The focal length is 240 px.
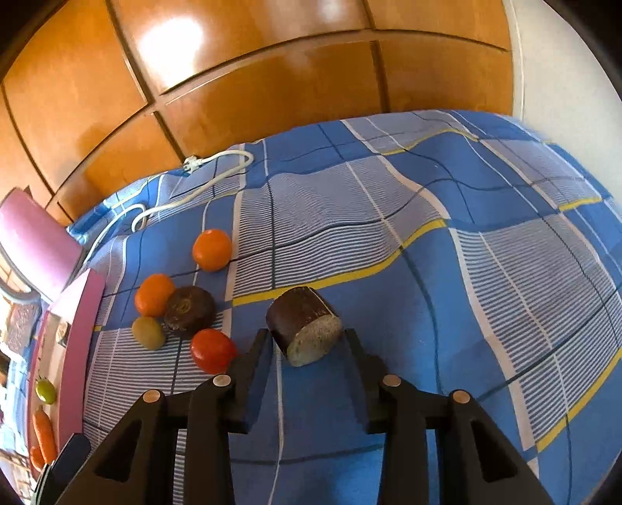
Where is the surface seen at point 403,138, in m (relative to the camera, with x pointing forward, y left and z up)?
(0.267, -0.131, 0.178)

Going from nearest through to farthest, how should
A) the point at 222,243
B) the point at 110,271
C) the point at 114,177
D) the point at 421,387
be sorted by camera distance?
the point at 421,387, the point at 222,243, the point at 110,271, the point at 114,177

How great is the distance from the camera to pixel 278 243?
201 mm

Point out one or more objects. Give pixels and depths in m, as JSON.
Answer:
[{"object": "blue checked bedspread", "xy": [427, 241], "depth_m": 0.139}]

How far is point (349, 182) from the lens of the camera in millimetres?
230

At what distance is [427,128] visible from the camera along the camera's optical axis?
0.267m

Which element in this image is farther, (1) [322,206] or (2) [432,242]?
(1) [322,206]

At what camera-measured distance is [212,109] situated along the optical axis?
0.322m

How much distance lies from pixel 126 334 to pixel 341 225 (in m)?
0.229

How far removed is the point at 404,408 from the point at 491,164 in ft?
0.953

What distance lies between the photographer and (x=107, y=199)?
36.9cm

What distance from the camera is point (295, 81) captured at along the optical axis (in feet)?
1.014

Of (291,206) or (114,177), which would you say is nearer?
(291,206)

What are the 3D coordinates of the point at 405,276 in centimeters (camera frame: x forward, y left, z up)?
(14.2, -6.3, -0.4)

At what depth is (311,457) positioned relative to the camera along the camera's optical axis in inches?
3.63

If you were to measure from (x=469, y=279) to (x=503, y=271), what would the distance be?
0.032 meters

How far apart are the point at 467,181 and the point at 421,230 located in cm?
11.1

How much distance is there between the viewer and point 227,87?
0.977 feet
